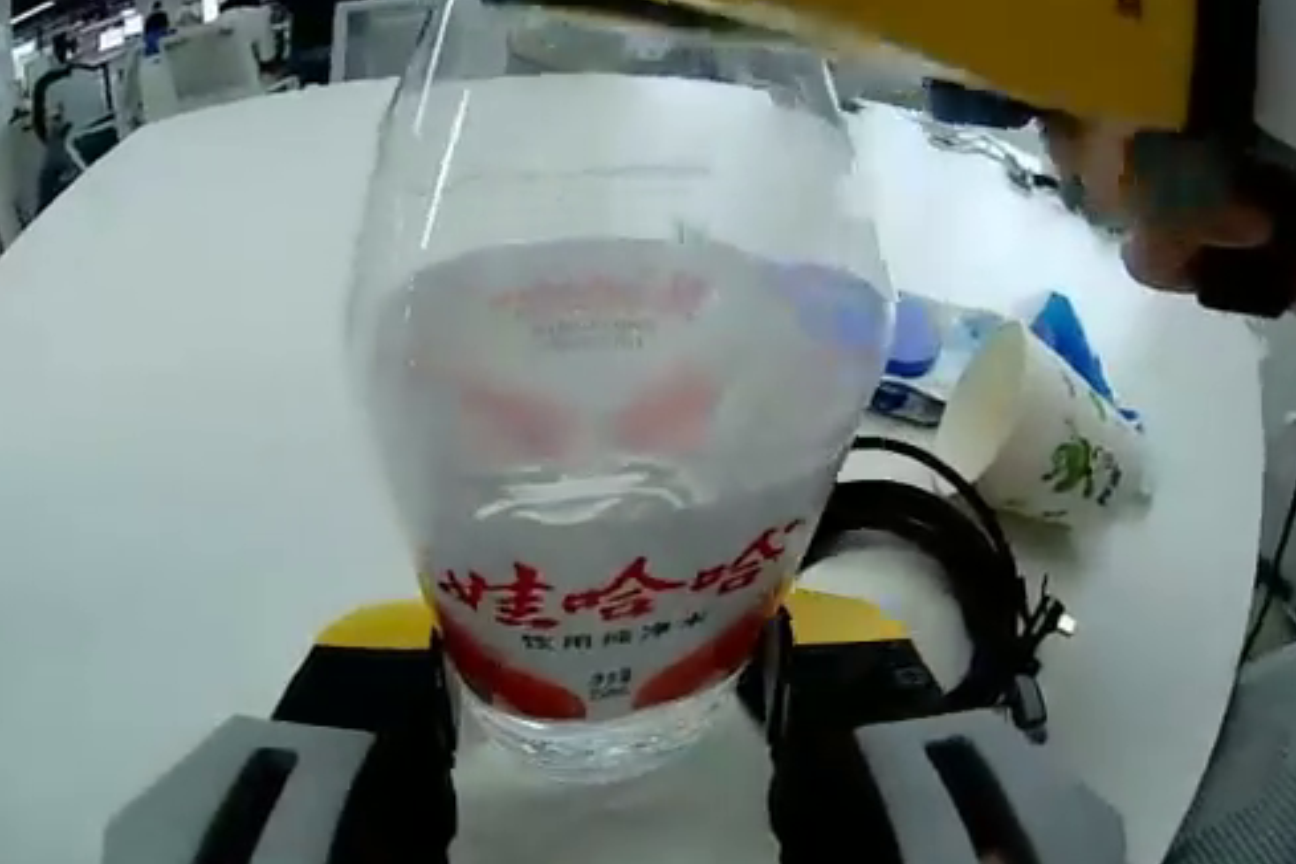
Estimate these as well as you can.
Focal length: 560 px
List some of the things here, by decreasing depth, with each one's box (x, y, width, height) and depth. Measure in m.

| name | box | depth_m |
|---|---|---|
| gray office chair | [162, 21, 103, 90] | 1.717 |
| black cable | [800, 437, 263, 273] | 0.158 |
| white paper cup | [936, 323, 212, 202] | 0.153 |

